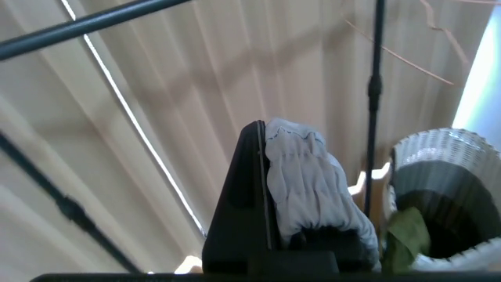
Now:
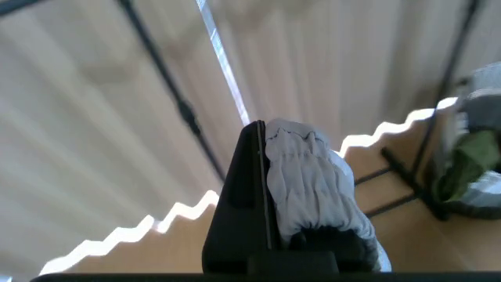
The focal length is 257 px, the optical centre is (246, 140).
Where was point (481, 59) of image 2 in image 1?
[415, 125]
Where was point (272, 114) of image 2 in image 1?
[209, 188]
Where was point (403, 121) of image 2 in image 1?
[354, 185]
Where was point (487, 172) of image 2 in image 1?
[418, 256]
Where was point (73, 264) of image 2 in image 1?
out of view
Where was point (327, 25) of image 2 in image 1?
[253, 102]
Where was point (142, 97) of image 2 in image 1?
[53, 180]
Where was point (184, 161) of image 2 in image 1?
[114, 242]
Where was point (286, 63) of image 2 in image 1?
[215, 139]
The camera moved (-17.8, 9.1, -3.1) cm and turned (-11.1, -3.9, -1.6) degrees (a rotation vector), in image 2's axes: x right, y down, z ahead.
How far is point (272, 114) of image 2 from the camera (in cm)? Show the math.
Match in image 1: (209, 188)
Lens distortion: small
With the camera's turn undone = (209, 188) rotated by (11.1, 3.9, 1.6) degrees = (227, 137)
Disparity in x = 227 - 272 = -45 px
Pixels from centre = 227 - 246 = -19 px
Depth = (focal length · move right - pixels from centre · move ahead) / disparity = (257 · (-17.8) - (-19) · (-3.1)) / (-45) = (-4574.6 - 58.9) / (-45) = -4633.5 / (-45) = 103.0 cm
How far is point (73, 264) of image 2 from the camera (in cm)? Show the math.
Match in image 1: out of view, so can't triangulate
Depth ≈ 135.3 cm
